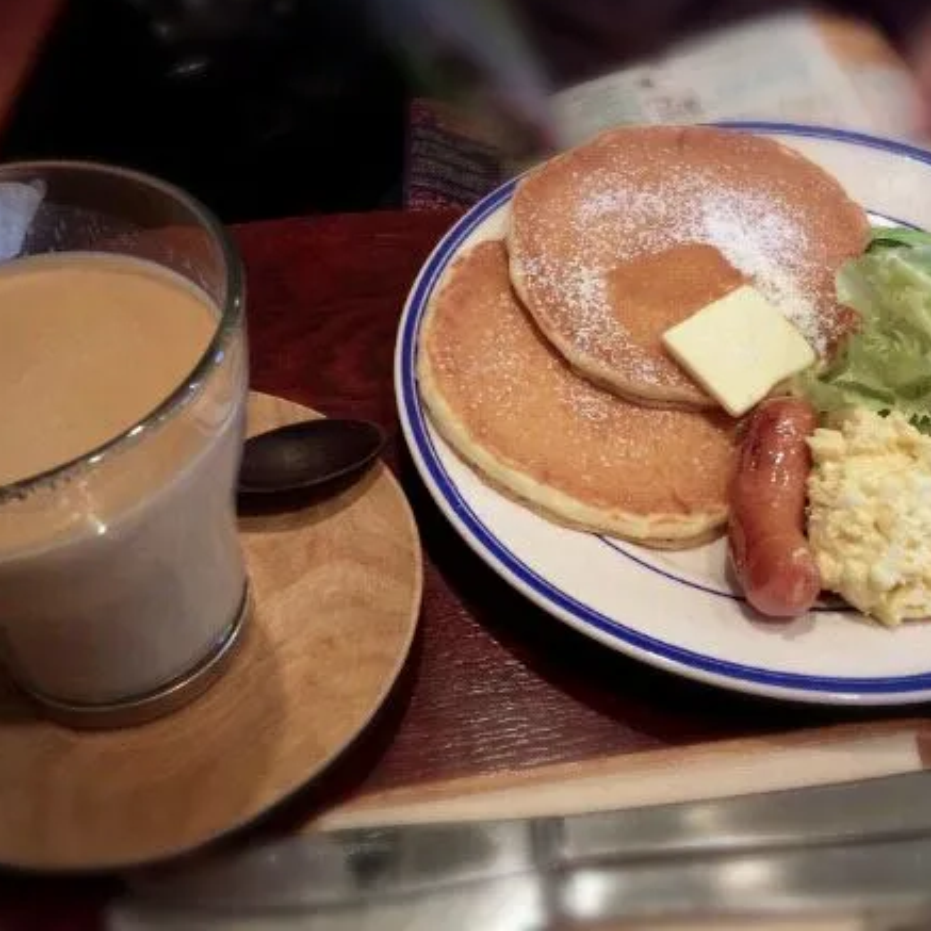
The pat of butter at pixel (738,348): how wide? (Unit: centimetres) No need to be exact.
roughly 4 cm
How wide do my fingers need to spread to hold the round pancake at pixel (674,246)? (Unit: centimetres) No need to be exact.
roughly 12 cm
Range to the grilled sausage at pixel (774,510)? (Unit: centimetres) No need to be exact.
roughly 48 cm
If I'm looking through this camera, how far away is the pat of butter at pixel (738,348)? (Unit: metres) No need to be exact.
roughly 0.53 m
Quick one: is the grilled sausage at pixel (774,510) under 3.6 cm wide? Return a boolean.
true
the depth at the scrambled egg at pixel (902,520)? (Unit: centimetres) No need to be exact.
roughly 47 cm
